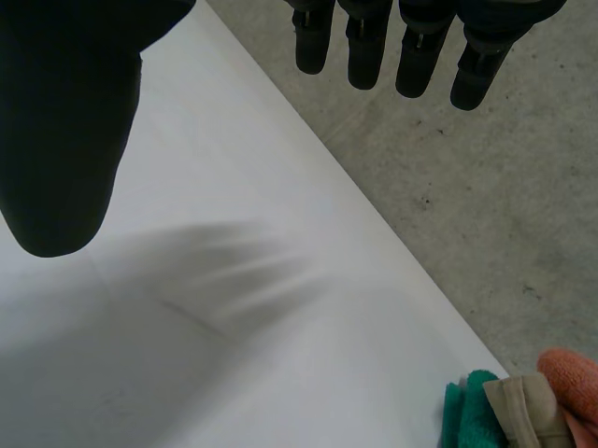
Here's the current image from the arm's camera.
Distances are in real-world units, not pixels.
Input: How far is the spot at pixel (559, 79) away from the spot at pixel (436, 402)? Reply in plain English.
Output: It's about 490 millimeters.
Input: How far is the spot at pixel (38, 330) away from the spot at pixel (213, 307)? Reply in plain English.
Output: It's about 90 millimeters.
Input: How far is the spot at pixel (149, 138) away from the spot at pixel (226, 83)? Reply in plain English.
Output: It's about 268 millimeters.
